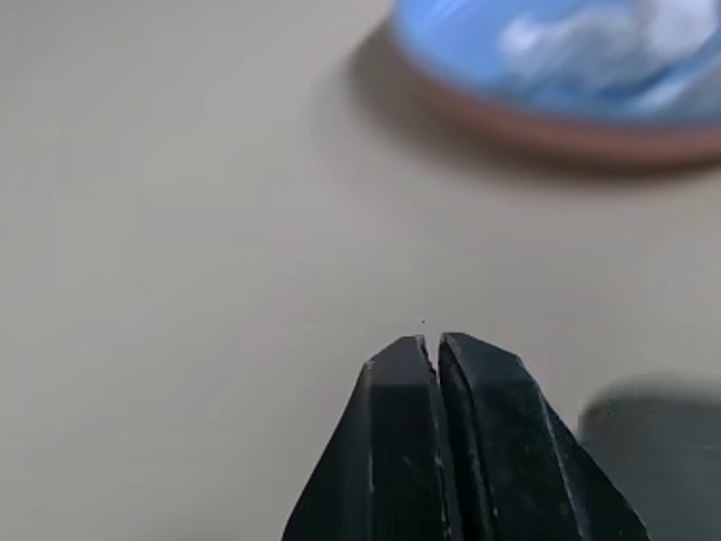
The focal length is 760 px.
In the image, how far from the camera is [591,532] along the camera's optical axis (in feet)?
0.204

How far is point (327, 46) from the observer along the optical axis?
14.37 inches

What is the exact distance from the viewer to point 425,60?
0.297 m

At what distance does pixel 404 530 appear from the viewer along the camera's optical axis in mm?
61

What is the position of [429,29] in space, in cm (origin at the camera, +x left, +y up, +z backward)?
(-3.2, 11.2, -35.4)

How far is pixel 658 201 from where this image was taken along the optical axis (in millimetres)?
262

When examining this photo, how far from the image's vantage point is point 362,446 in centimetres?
7.0

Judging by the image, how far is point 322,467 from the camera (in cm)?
7.1

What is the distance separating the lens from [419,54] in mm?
302

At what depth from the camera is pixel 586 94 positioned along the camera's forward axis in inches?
12.01
